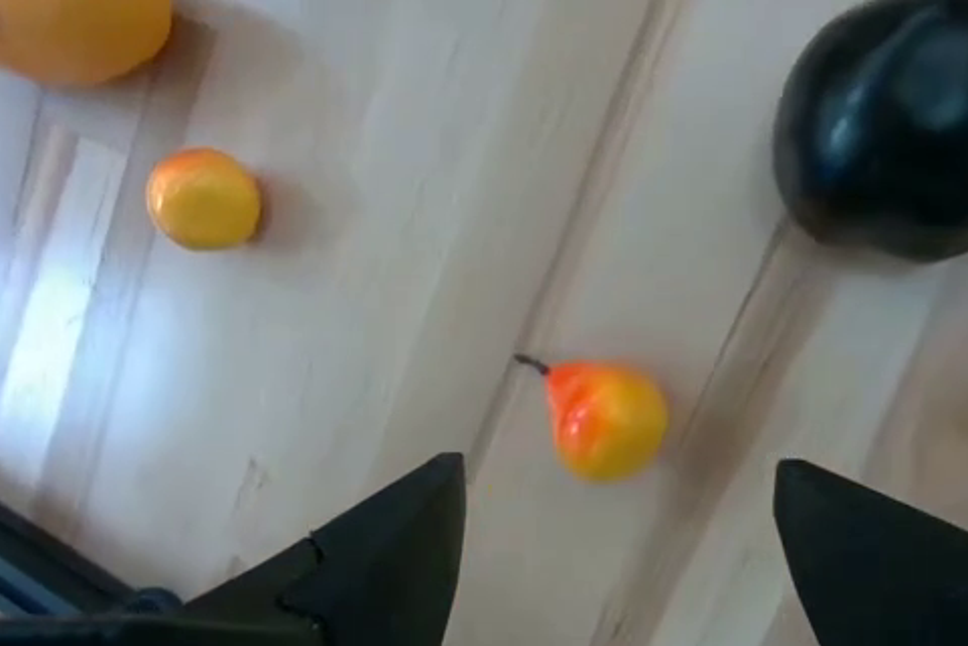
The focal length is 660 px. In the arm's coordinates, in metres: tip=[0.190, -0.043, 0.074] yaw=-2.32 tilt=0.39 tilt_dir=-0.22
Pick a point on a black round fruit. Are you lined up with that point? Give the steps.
Black round fruit: at (924, 124)
Going straight down, the gripper lands at: (650, 441)
Error right in the image ≈ 0.055 m
Error up in the image ≈ 0.065 m
Image right, in the arm's axes = (cos(yaw), sin(yaw)) = (cos(-2.32), sin(-2.32)) = (-0.681, -0.732)
Image up, in the arm's axes = (-sin(yaw), cos(yaw)) = (0.732, -0.681)
Move = error right × image right + error up × image up = 0.055 × (-0.681, -0.732) + 0.065 × (0.732, -0.681) = (0.010, -0.085) m
Target = tip + move = (0.190, -0.043) + (0.010, -0.085) = (0.200, -0.128) m
Distance to move = √(0.010² + (-0.085)²) = 0.086 m
Lined up (within 0.02 m)? 0.086 ≥ 0.02, so no
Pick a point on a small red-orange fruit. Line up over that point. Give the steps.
Small red-orange fruit: at (606, 420)
Going straight down, the gripper lands at: (650, 441)
Error right in the image ≈ -0.010 m
Error up in the image ≈ 0.005 m
Image right, in the arm's axes = (cos(yaw), sin(yaw)) = (cos(-2.32), sin(-2.32)) = (-0.681, -0.732)
Image up, in the arm's axes = (-sin(yaw), cos(yaw)) = (0.732, -0.681)
Move = error right × image right + error up × image up = -0.010 × (-0.681, -0.732) + 0.005 × (0.732, -0.681) = (0.010, 0.004) m
Target = tip + move = (0.190, -0.043) + (0.010, 0.004) = (0.200, -0.039) m
Distance to move = √(0.010² + 0.004²) = 0.011 m
Lined up before the move (within 0.02 m)? 0.011 < 0.02, so yes
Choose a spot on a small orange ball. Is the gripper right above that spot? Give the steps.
Small orange ball: at (204, 198)
Going straight down, the gripper lands at: (650, 441)
Error right in the image ≈ -0.136 m
Error up in the image ≈ 0.071 m
Image right, in the arm's axes = (cos(yaw), sin(yaw)) = (cos(-2.32), sin(-2.32)) = (-0.681, -0.732)
Image up, in the arm's axes = (-sin(yaw), cos(yaw)) = (0.732, -0.681)
Move = error right × image right + error up × image up = -0.136 × (-0.681, -0.732) + 0.071 × (0.732, -0.681) = (0.145, 0.051) m
Target = tip + move = (0.190, -0.043) + (0.145, 0.051) = (0.335, 0.008) m
Distance to move = √(0.145² + 0.051²) = 0.154 m
Lined up (within 0.02 m)? 0.154 ≥ 0.02, so no
